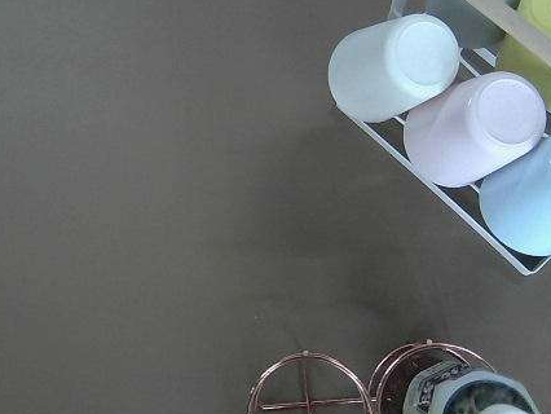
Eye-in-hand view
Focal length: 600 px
### Which is farther from the spot the photo was taken from, the spot at pixel <489, 410> or the spot at pixel <437, 117>?
the spot at pixel <437, 117>

### The spot at pixel <489, 410> and the spot at pixel <151, 12>: distance? I need it in meters.
0.447 m

### What's the distance from my viewpoint to the spot at pixel <464, 105>? I need it in meters.
0.364 m

### Is the spot at pixel <439, 369> nearer to the point the photo was taken from than the spot at pixel <151, 12>? Yes or no?
yes

### How far is the spot at pixel <466, 320> from where the picture was taken? I need it in meters.
0.485 m

### How far is the spot at pixel <439, 369> to the spot at pixel <466, 320>? I need it in meters.
0.075 m

